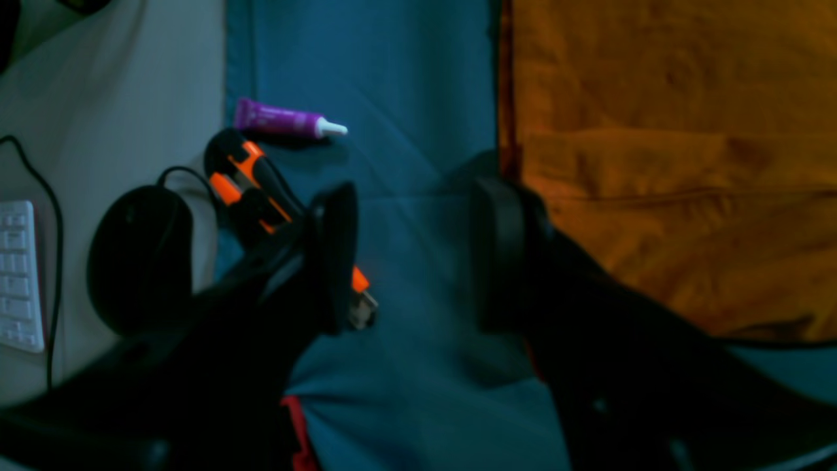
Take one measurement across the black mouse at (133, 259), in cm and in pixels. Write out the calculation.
True size ≈ 6.6 cm
Opposite edges: (88, 259), (190, 260)
Size in pixels = sqrt((190 - 88)^2 + (260 - 259)^2) = 102 px
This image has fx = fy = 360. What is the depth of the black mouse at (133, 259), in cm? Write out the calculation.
Depth = focal length * true size / size in pixels = 360 * 6.6 / 102 = 23.3 cm
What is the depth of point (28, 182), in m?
0.295
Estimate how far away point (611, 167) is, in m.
0.188
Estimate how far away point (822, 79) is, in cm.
17.3
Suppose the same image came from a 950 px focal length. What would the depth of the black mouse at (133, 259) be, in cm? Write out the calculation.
Depth = focal length * true size / size in pixels = 950 * 6.6 / 102 = 61.5 cm
